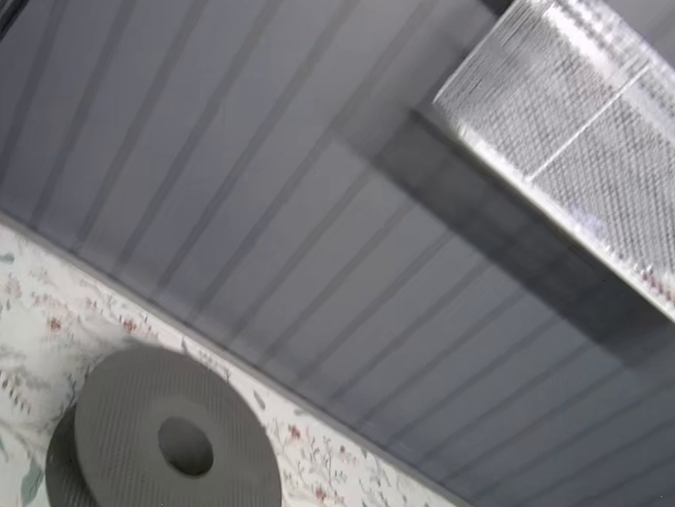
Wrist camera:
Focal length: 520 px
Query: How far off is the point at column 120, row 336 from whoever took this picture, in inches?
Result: 20.9
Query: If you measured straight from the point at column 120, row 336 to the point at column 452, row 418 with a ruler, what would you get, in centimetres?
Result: 46.4
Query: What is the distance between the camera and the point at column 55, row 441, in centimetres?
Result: 38.9
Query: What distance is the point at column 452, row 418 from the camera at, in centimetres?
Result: 75.4
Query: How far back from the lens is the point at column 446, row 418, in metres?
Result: 0.754
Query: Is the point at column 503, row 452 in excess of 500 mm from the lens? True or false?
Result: True.
